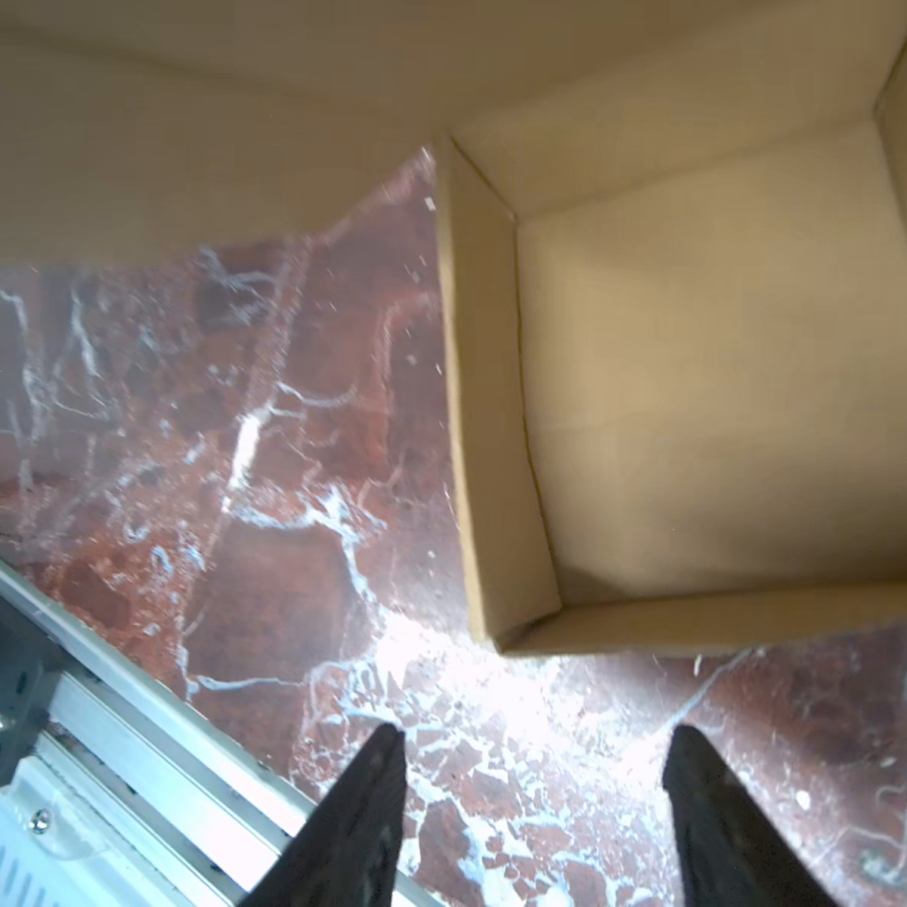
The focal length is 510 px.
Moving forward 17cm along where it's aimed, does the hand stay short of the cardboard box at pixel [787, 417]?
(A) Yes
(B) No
(B) No

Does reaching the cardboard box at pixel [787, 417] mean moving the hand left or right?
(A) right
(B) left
(A) right

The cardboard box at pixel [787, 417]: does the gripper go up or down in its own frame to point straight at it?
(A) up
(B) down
(A) up

